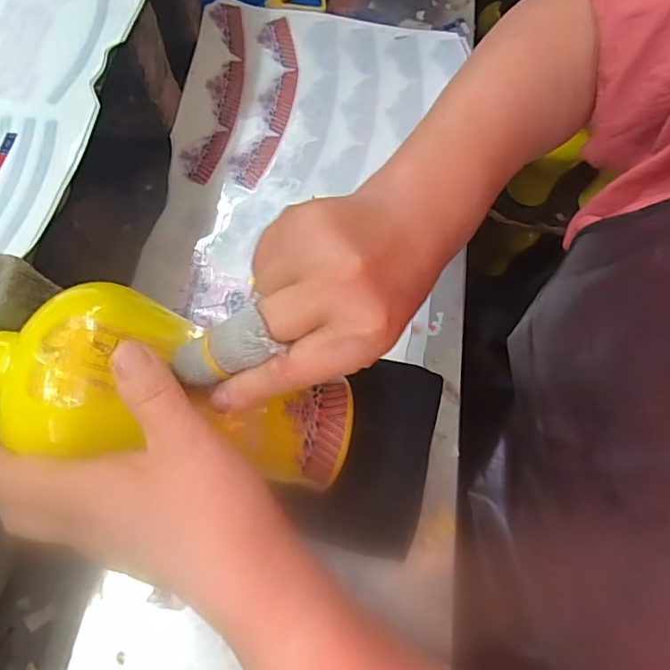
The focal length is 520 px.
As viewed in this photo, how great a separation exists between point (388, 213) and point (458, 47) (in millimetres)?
389

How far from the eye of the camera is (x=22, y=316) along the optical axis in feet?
0.892

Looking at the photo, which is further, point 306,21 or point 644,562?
point 306,21

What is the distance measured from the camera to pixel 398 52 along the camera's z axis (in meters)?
0.525

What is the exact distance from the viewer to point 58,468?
0.220 m

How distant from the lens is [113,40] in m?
0.353

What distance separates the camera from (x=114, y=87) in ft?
1.406

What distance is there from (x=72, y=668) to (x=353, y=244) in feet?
1.115

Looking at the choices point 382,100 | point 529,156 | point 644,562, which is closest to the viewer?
point 644,562

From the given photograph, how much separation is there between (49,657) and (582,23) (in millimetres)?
512

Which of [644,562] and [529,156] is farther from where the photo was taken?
[529,156]

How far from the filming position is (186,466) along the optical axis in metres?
0.210

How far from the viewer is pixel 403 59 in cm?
52.4

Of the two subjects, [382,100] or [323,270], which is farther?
[382,100]

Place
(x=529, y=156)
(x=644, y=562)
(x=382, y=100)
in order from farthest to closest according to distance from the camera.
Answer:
(x=382, y=100) > (x=529, y=156) > (x=644, y=562)

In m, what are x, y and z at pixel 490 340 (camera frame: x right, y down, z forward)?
(0.135, 0.003, 0.446)

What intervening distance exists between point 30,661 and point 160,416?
0.838 feet

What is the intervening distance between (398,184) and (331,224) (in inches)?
2.45

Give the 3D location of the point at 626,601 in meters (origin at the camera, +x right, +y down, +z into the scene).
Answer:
(0.121, 0.109, 0.218)

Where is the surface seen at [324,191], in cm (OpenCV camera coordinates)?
(-0.8, -13.4, 47.6)

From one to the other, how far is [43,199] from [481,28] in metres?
1.058

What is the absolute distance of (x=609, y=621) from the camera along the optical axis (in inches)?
8.94

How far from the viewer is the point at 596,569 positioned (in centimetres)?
23.2
